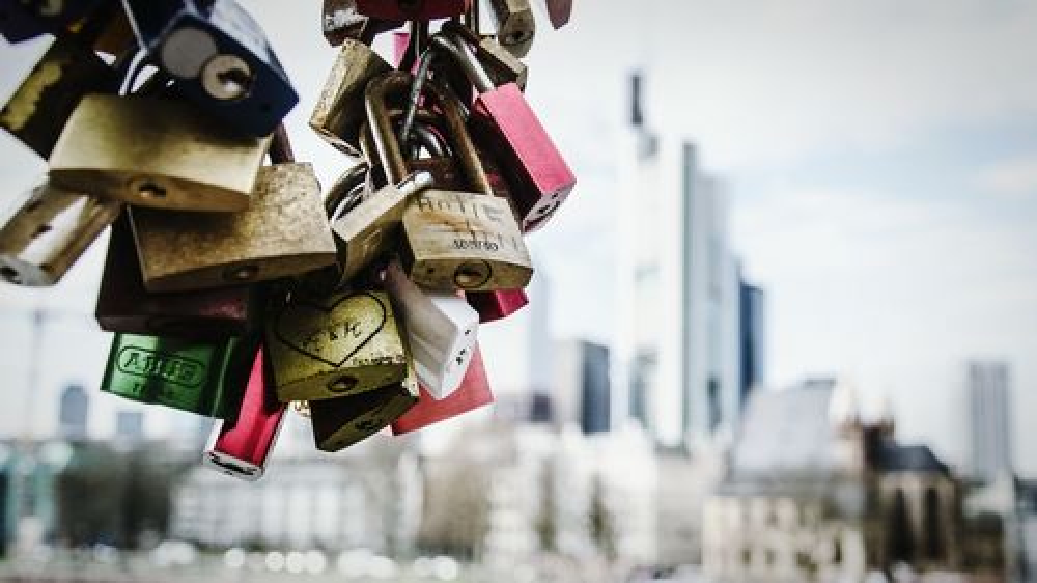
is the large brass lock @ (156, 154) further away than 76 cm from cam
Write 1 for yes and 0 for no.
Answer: 0
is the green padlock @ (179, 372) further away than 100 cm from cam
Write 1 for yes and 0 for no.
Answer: 0
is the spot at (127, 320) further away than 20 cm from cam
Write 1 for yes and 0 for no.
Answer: 1
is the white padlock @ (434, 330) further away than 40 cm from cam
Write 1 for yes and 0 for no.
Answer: 1
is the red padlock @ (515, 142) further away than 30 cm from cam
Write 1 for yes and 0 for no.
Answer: 1
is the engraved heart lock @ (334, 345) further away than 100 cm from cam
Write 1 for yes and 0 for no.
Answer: 0
